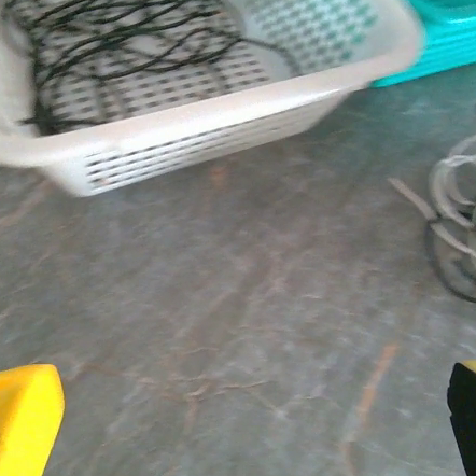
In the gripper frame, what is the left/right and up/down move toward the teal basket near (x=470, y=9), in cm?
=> Shift 14.4 cm right and 8.2 cm up.
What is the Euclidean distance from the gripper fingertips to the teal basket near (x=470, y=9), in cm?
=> About 29.9 cm.
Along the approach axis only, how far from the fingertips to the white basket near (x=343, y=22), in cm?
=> Looks like 26.4 cm.
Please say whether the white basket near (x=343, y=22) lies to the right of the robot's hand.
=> Yep
